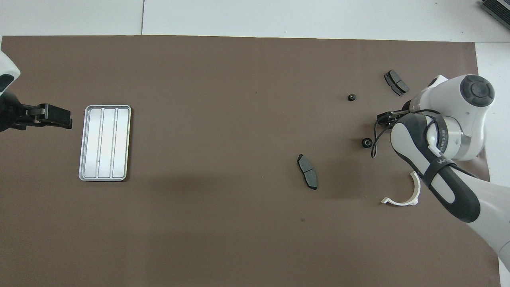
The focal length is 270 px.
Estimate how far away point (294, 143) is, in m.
0.883
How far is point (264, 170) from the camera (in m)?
0.870
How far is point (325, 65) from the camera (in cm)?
92.3
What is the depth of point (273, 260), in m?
0.832
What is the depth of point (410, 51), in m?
0.929
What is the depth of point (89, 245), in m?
0.823
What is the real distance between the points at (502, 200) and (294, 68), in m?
0.654
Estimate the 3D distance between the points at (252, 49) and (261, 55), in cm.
3.5
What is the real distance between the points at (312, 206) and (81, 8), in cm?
102.5
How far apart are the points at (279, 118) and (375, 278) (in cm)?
57.1
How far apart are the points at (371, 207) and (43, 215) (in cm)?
101.8
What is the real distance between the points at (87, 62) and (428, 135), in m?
1.024
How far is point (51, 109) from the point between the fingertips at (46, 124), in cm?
11.4
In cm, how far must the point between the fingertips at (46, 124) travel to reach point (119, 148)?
30.7
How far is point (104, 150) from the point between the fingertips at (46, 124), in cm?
31.3
